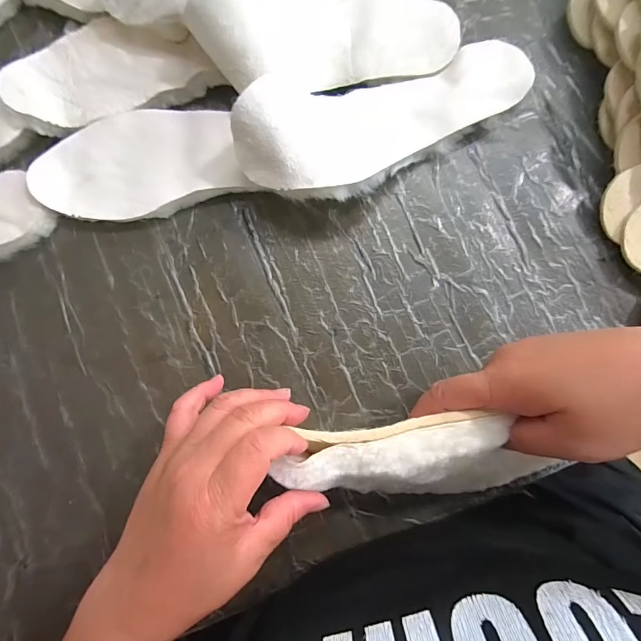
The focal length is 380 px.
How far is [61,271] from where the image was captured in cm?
34.7

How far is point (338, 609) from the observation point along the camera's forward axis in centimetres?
20.8

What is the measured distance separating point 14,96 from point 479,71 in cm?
40.2

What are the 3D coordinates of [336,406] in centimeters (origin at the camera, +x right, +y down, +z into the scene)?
(1.3, 7.1, 31.6)

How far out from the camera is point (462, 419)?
22.0 centimetres

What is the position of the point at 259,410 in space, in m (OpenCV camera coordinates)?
(-0.036, 0.054, 0.227)

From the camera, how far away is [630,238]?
0.953 ft

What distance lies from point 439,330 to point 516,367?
0.371ft

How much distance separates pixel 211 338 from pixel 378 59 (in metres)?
0.282

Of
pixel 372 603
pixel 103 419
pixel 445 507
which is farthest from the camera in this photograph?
pixel 103 419

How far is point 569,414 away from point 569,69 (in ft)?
1.023

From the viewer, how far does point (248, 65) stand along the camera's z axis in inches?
11.86

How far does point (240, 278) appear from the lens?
33.5 centimetres

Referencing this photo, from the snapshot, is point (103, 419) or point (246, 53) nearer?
point (246, 53)

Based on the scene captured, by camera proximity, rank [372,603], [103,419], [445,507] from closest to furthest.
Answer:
[372,603]
[445,507]
[103,419]

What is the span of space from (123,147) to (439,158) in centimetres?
27.8

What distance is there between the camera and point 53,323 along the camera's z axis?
341 mm

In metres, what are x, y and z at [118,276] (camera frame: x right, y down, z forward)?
(-0.181, -0.039, 0.342)

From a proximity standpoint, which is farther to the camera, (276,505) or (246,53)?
(246,53)

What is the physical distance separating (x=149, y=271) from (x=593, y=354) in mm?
332

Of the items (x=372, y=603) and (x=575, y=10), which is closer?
(x=372, y=603)

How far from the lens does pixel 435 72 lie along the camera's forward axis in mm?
324

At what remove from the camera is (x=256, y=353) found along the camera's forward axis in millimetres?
327
